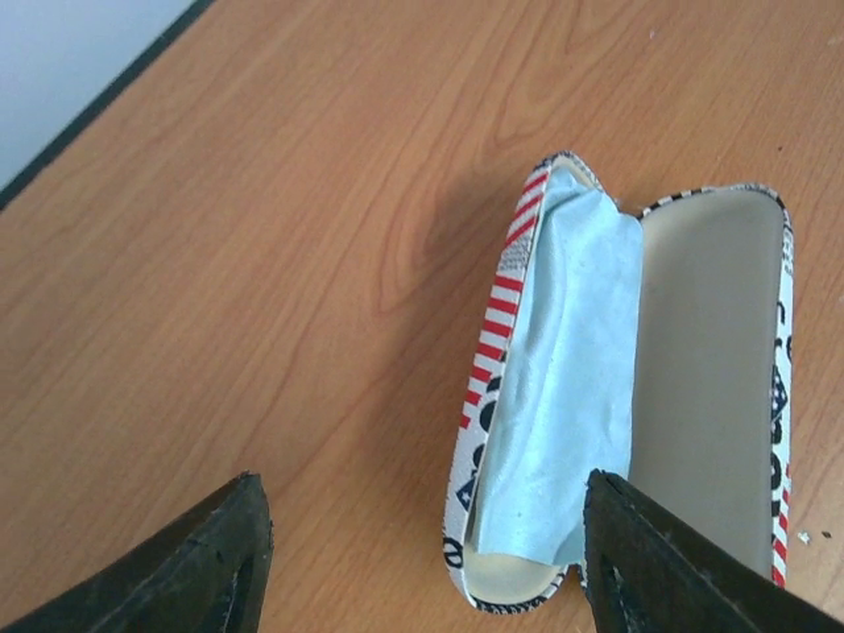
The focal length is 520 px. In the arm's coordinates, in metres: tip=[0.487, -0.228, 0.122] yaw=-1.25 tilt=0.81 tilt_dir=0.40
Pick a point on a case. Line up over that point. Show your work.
Case: at (714, 396)
Spot straight below the gripper: (442, 512)
Offset right in the image ~ 0.091 m
Offset up in the image ~ 0.036 m
Image right, in the arm's axes = (cos(yaw), sin(yaw)) = (cos(-1.25), sin(-1.25)) = (0.315, -0.949)
Image up, in the arm's axes = (-sin(yaw), cos(yaw)) = (0.949, 0.315)
Move = offset right * image right + offset up * image up = 0.091 * (0.315, -0.949) + 0.036 * (0.949, 0.315) = (0.063, -0.075) m
Target = tip + move = (0.487, -0.228) + (0.063, -0.075) = (0.550, -0.303) m
Length of the move = sqrt(0.063**2 + (-0.075)**2) = 0.098 m
Lined up before moving (within 0.02 m)? 0.098 >= 0.02, so no
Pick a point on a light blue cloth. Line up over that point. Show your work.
Light blue cloth: at (565, 384)
Spot straight below the gripper: (442, 512)
Offset right in the image ~ 0.044 m
Offset up in the image ~ 0.044 m
Image right, in the arm's axes = (cos(yaw), sin(yaw)) = (cos(-1.25), sin(-1.25)) = (0.315, -0.949)
Image up, in the arm's axes = (-sin(yaw), cos(yaw)) = (0.949, 0.315)
Move = offset right * image right + offset up * image up = 0.044 * (0.315, -0.949) + 0.044 * (0.949, 0.315) = (0.056, -0.028) m
Target = tip + move = (0.487, -0.228) + (0.056, -0.028) = (0.543, -0.256) m
Length of the move = sqrt(0.056**2 + (-0.028)**2) = 0.063 m
Lined up before moving (within 0.02 m)? 0.063 >= 0.02, so no
